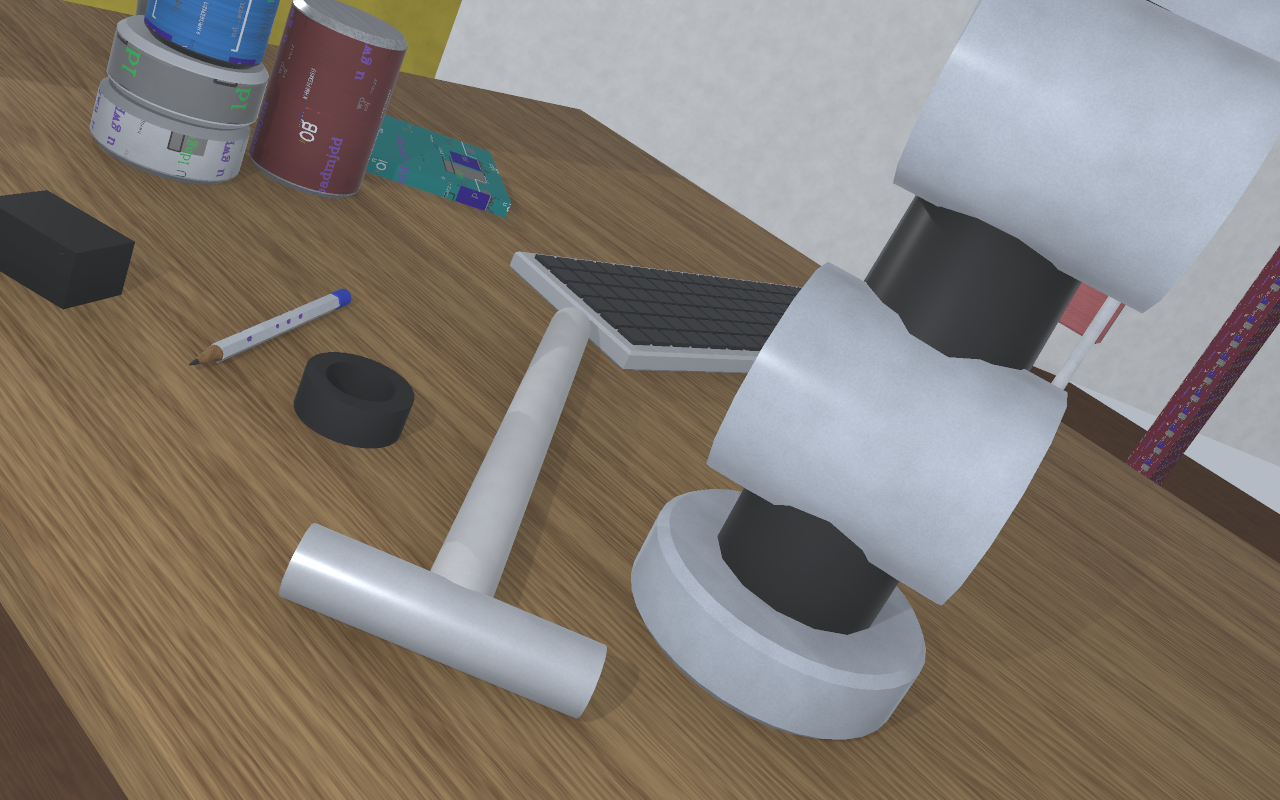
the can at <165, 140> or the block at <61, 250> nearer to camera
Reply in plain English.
It's the block.
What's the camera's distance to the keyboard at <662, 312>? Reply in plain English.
Somewhere near 75.4 cm.
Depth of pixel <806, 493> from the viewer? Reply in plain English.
Maybe 41.4 cm.
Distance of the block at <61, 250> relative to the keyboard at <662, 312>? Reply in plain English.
Looks like 38.8 cm.
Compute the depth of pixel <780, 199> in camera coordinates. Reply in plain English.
The depth is 423.7 cm.
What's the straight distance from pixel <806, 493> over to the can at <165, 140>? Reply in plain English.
Somewhere around 43.2 cm.
